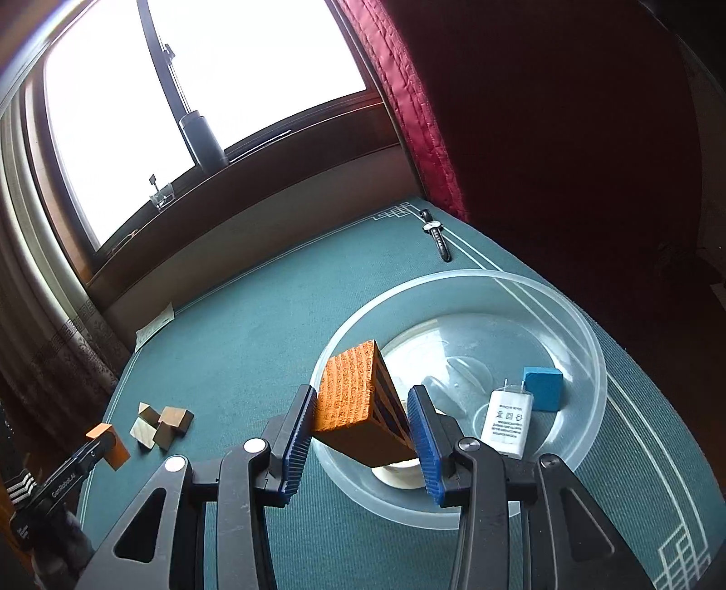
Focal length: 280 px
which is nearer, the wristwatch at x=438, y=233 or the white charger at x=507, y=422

the white charger

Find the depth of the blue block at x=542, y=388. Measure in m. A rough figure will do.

0.17 m

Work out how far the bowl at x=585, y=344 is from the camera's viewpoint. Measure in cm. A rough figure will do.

16 cm

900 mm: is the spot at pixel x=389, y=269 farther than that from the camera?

no

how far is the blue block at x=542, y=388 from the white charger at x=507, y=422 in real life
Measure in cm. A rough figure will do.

4 cm

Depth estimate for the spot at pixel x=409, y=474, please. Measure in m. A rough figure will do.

0.16 m

